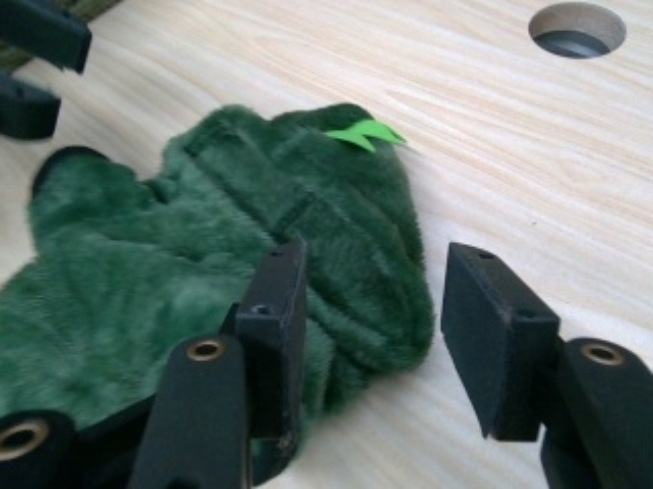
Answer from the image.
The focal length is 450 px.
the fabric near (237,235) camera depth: 16.9 centimeters
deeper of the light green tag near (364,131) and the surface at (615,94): the surface at (615,94)
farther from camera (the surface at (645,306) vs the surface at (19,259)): the surface at (19,259)
